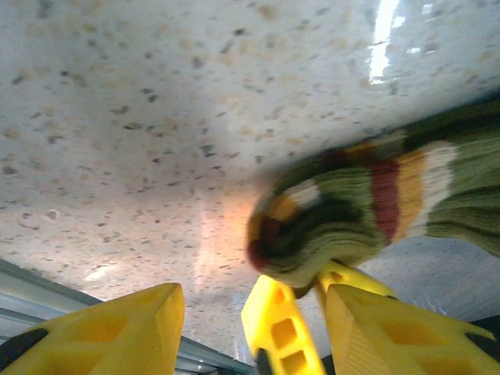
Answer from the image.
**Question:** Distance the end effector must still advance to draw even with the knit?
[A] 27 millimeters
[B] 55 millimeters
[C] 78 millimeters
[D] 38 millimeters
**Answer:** A

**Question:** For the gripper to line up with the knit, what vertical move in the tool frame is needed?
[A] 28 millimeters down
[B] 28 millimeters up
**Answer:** B

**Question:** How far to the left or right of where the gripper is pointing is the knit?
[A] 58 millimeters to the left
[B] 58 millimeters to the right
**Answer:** B

